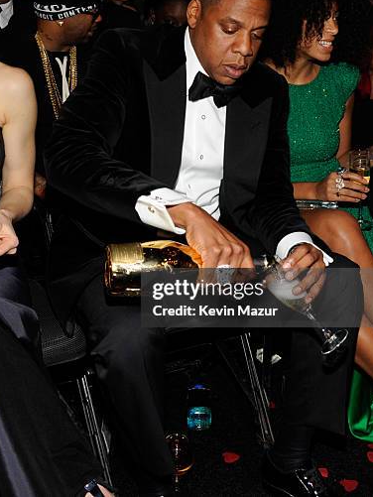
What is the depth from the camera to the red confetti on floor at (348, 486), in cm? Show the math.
Edge pixels: (340, 484), (358, 484)
True span parallel to the image plane: about 6.3 cm
Span in pixels = 358 - 340 = 18 px
Focal length: about 760 px
Depth = focal length * true span / span in pixels = 760 * 6.3 / 18 = 266.0 cm
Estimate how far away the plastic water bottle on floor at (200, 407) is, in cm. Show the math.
Edge pixels: (198, 382), (198, 431)
True span parallel to the image plane: about 19.4 cm
Span in pixels = 431 - 382 = 49 px
Depth = focal length * true span / span in pixels = 760 * 19.4 / 49 = 300.9 cm
